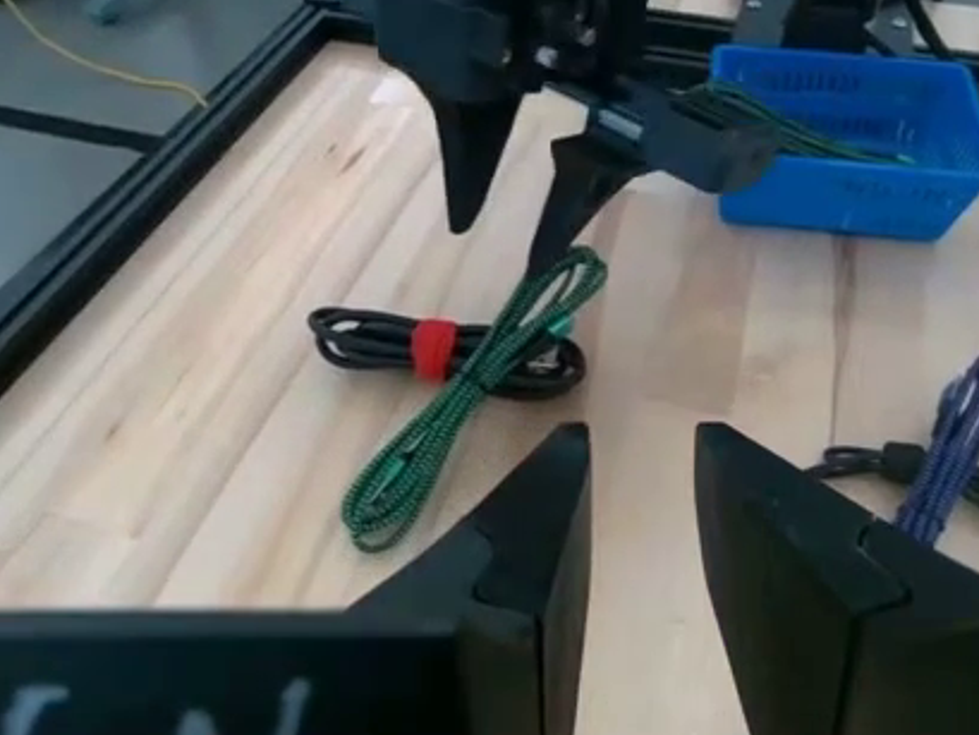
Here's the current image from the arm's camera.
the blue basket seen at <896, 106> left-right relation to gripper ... Right
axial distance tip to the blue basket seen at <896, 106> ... 40.5cm
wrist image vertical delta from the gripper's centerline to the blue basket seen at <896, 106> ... Up by 2.1cm
